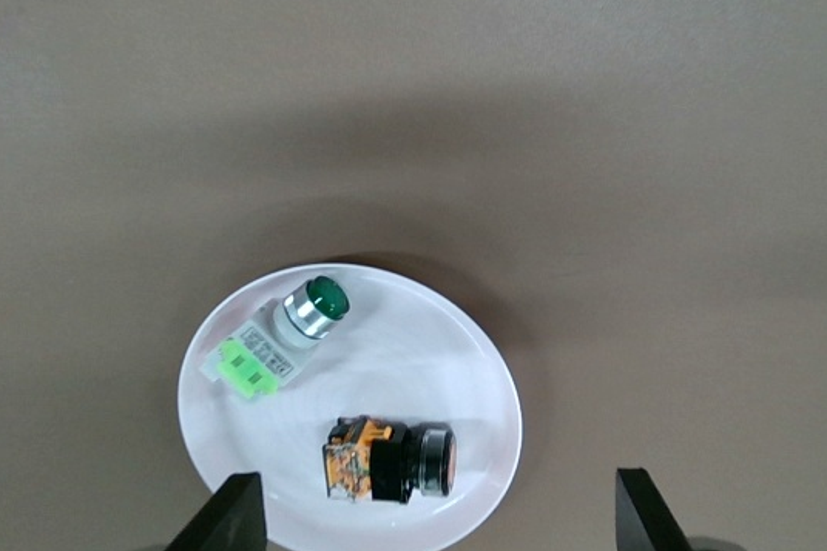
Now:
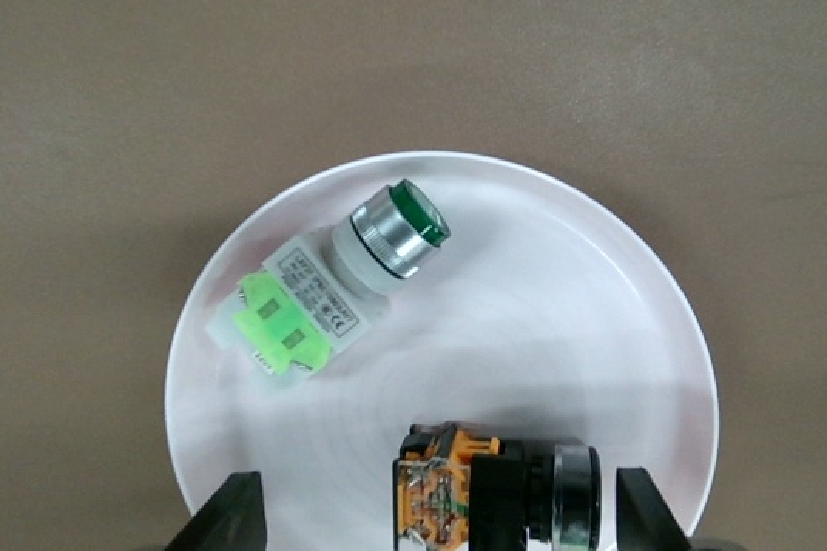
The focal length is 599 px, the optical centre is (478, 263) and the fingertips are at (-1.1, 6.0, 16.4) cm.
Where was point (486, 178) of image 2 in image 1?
[371, 273]
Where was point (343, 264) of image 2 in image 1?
[280, 334]
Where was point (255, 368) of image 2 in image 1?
[234, 391]
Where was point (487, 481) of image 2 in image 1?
[379, 456]
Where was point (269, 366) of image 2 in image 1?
[241, 393]
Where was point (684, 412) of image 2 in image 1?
[504, 407]
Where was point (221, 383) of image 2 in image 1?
[214, 395]
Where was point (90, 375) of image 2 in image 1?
[127, 392]
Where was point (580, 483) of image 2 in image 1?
[436, 455]
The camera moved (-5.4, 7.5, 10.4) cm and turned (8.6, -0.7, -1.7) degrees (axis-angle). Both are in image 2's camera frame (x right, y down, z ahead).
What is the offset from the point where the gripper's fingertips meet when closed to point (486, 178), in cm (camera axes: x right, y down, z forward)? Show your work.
Match in image 1: (371, 273)
Lens distortion: small
Without the rotation = (371, 273) rotated by (-8.6, 0.7, 1.7) degrees = (376, 361)
Disparity in y = 361 - 178 = 183 px
Pixels from centre = 361 - 263 = 98 px
Depth = (focal length × move down - pixels from centre × move ahead) / disparity = (599 × 7.5 - 98 × 10.4) / 183 = (4492.5 - 1019.2) / 183 = 3473.3 / 183 = 19.0 cm
Right of the camera = (x - centre x) × depth / focal length = (486 - 478) × 19.0 / 599 = 0.3 cm
Down from the camera = (y - centre y) × depth / focal length = (178 - 263) × 19.0 / 599 = -2.7 cm
From the fingertips = (right, down, depth) - fingertips = (0.3, -2.7, 19.0) - (-1.1, 6.0, 16.4) = (1.4, -8.7, 2.6) cm
If I closed now, would that point be between the fingertips? no
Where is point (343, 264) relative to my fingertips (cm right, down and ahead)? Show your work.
Match in image 1: (280, 334)
Lens distortion: small
Without the rotation = (280, 334) rotated by (-8.6, 0.7, 1.7) degrees = (279, 421)
Disparity in y = 421 - 264 = 157 px
Pixels from centre = 421 - 263 = 158 px
Depth = (focal length × move down - pixels from centre × move ahead) / disparity = (599 × 7.5 - 158 × 10.4) / 157 = (4492.5 - 1643.2) / 157 = 2849.3 / 157 = 18.1 cm
Right of the camera = (x - centre x) × depth / focal length = (343 - 478) × 18.1 / 599 = -4.1 cm
Down from the camera = (y - centre y) × depth / focal length = (264 - 263) × 18.1 / 599 = 0.0 cm
From the fingertips = (right, down, depth) - fingertips = (-4.1, 0.0, 18.1) - (-1.1, 6.0, 16.4) = (-3.0, -6.0, 1.7) cm
If I closed now, would that point be between the fingertips? no
